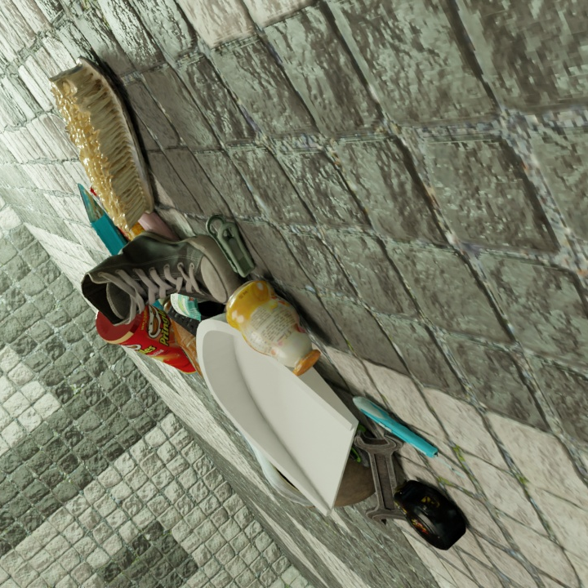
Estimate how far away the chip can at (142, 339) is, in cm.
122.4
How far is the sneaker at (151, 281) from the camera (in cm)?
92.3
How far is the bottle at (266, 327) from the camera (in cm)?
79.3
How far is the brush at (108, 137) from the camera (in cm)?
87.7
